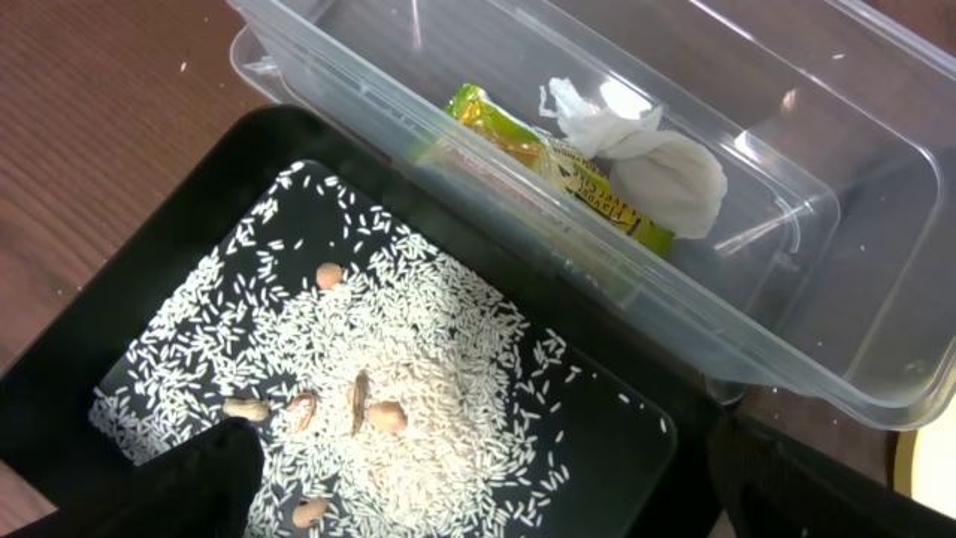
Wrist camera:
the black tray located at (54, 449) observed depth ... 21.5 cm
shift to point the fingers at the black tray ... Left 19.1 cm, down 9.4 cm
